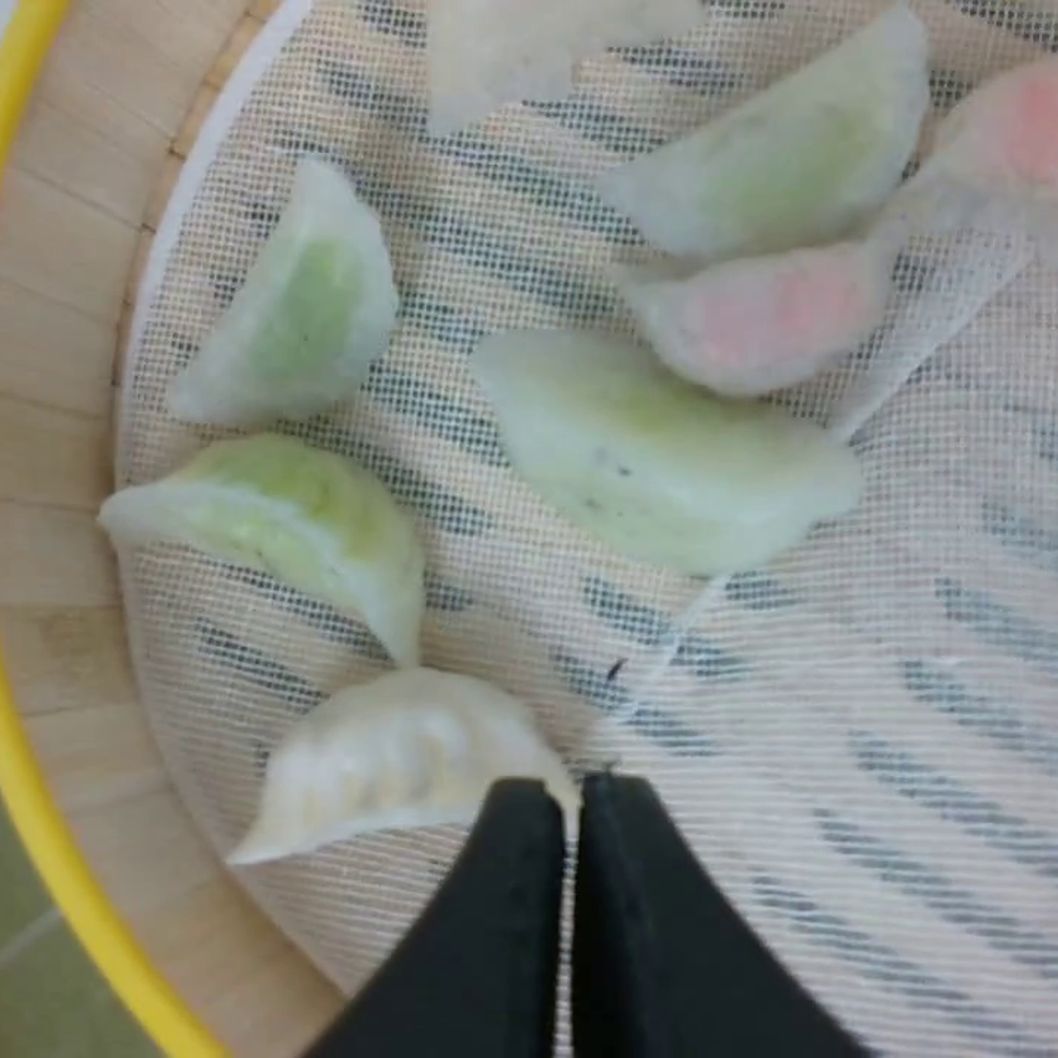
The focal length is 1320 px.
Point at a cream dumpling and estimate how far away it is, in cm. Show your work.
Position in the image: (384, 756)
Endpoints: (265, 771), (550, 747)
Size in pixels = √((550 - 265)² + (771 - 747)²) = 286 px
Actual size ≈ 4.5 cm
Distance = focal length × actual size / size in pixels = 1320 × 4.5 / 286 = 20.8 cm
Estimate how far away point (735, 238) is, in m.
0.195
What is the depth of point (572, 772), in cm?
21.1
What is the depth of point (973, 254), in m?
0.196
